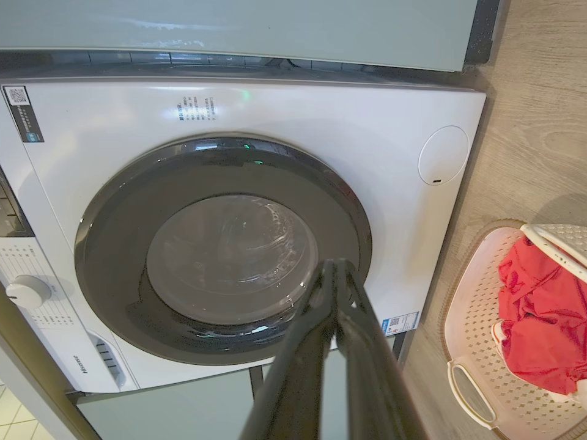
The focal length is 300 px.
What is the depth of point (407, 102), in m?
0.496
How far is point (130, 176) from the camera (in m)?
0.396
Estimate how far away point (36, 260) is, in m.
0.450
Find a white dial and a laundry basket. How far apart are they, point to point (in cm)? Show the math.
White dial: pixel (28, 291), depth ≈ 45.2 cm
Laundry basket: pixel (527, 417), depth ≈ 41.7 cm
Difference in the image plane ≈ 77.1 cm
Depth difference = 45.2 - 41.7 = 3.5 cm
Distance = √(difference in the image plane² + depth difference²) = √(77.1² + 3.5²) = 77.2 cm
